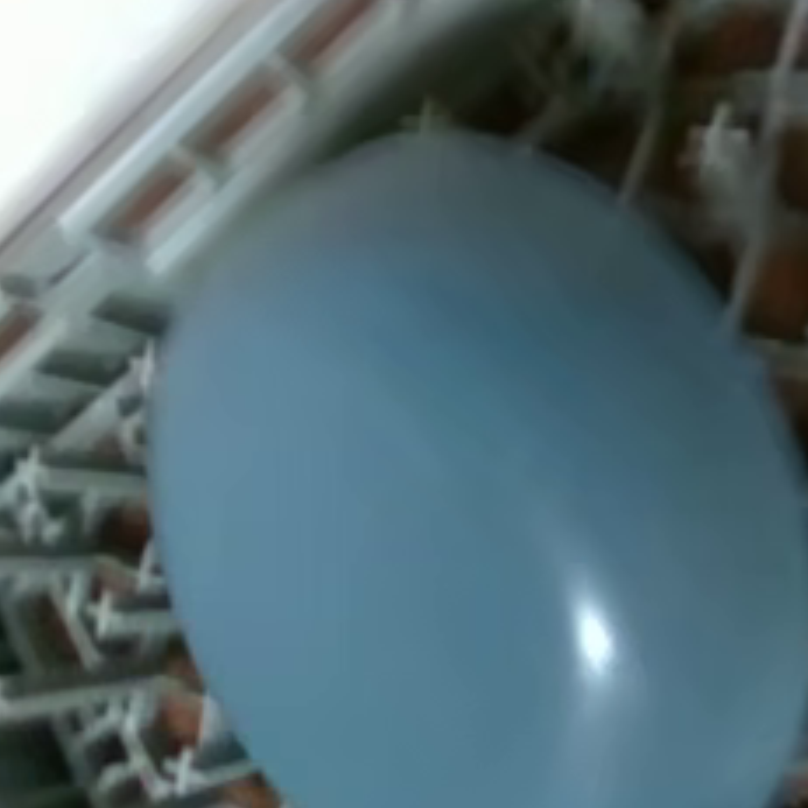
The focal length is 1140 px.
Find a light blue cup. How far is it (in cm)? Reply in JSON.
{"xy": [484, 501], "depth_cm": 23.1}
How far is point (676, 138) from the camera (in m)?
0.345
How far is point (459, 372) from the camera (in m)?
0.233
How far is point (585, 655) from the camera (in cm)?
22.6
